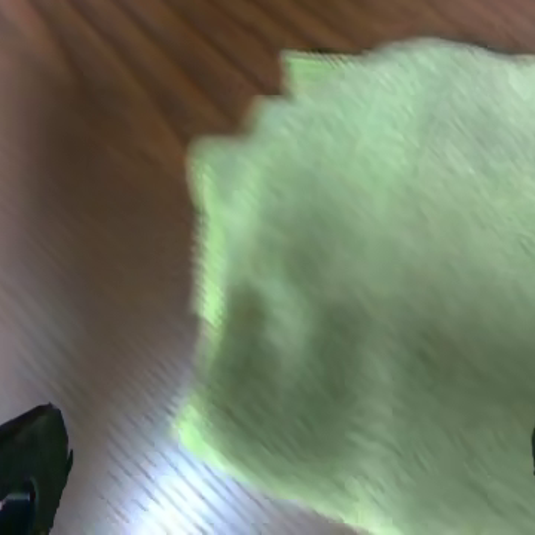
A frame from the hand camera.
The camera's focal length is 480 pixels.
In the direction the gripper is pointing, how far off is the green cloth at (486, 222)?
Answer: about 64 mm
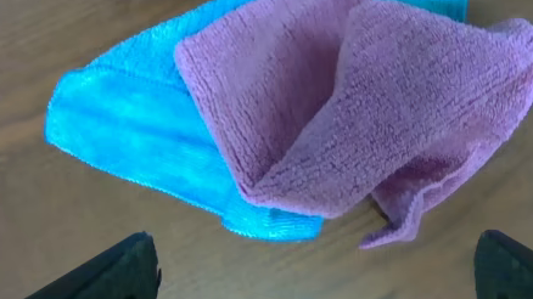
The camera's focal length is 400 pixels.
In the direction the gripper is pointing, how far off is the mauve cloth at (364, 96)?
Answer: about 91 mm
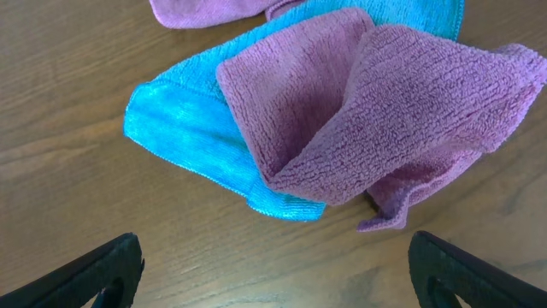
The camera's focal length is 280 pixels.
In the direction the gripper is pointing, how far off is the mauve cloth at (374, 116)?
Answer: about 67 mm
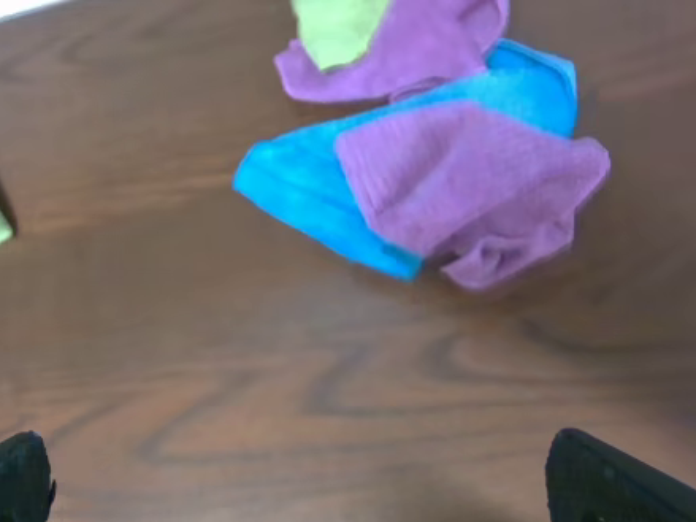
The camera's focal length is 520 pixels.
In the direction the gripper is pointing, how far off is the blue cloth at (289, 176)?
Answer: about 392 mm
